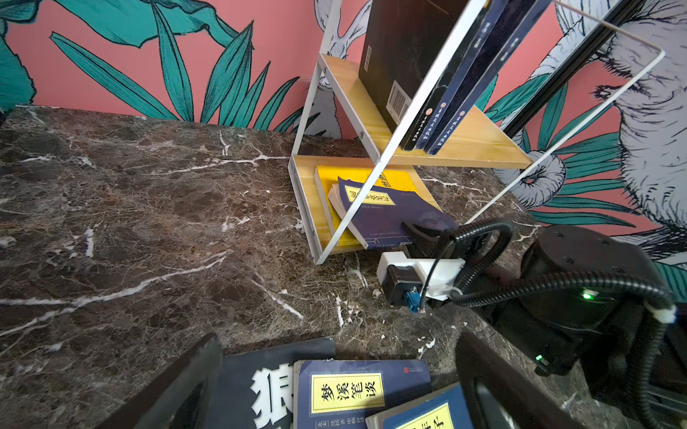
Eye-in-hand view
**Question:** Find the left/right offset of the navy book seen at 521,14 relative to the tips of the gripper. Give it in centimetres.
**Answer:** About 13.8cm to the right.

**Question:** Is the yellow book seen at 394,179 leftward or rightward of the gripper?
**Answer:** That's right.

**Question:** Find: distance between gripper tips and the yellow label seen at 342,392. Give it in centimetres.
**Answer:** Close to 22.1cm.

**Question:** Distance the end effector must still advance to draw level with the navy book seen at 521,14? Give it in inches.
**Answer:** About 6.0in.

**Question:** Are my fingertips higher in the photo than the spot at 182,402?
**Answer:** Yes.

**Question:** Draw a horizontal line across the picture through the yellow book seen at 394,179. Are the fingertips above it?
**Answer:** No.

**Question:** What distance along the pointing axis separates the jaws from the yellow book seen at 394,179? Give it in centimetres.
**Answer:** 39.1cm ahead.

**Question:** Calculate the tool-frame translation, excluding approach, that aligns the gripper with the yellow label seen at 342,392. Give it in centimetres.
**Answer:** You'd move 0.9cm to the right and 20.2cm down.

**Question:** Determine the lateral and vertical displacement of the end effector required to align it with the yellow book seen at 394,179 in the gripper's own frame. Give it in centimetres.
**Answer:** You'd move 12.2cm to the right and 8.2cm down.

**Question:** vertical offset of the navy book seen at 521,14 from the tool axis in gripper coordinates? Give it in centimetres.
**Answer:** You'd move 12.7cm up.

